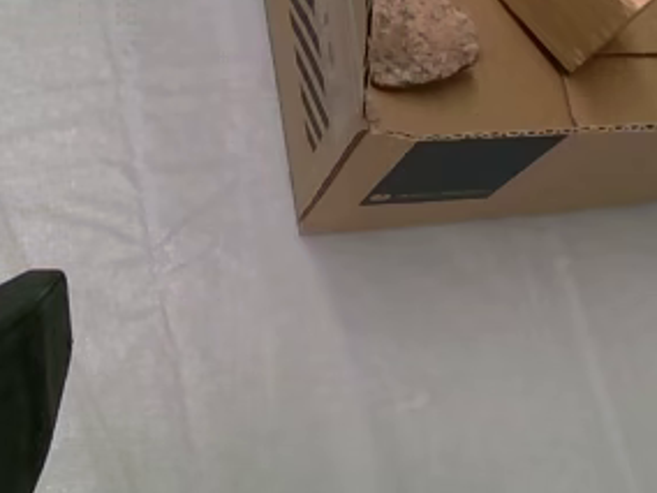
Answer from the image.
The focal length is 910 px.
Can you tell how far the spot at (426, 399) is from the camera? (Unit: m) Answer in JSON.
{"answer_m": 0.366}
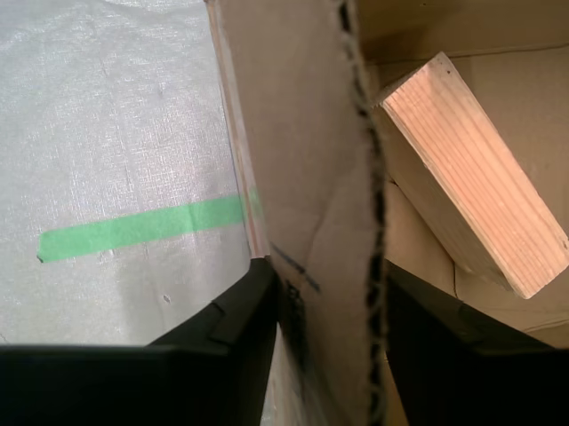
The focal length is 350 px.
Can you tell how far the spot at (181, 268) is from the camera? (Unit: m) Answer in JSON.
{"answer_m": 0.229}
